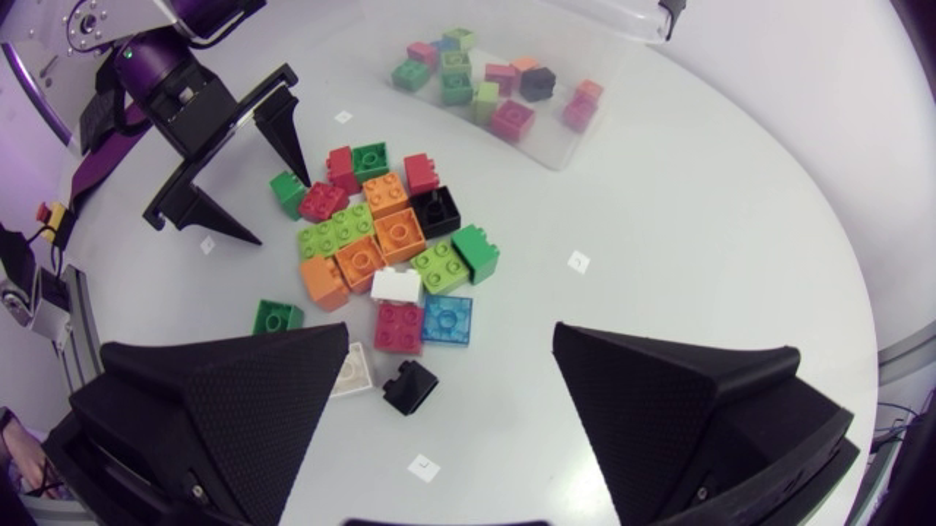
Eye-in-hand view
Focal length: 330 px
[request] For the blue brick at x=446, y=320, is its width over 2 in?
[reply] no
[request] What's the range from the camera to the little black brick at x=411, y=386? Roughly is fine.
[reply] roughly 7 in
